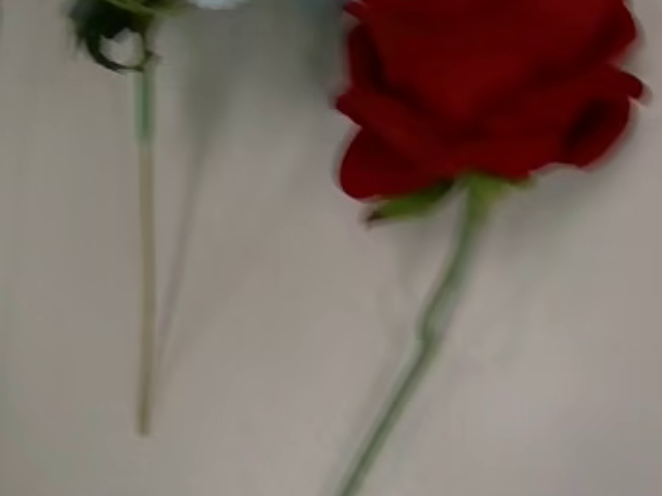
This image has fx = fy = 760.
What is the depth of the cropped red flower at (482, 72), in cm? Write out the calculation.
Physical size ≈ 7.8 cm
Edge pixels: (346, 91), (626, 53)
Size in pixels = sqrt((626 - 346)^2 + (91 - 53)^2) = 283 px
Distance = focal length * physical size / size in pixels = 760 * 7.8 / 283 = 20.9 cm
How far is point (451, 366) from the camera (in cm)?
28.9
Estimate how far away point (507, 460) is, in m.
0.289
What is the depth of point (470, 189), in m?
0.253
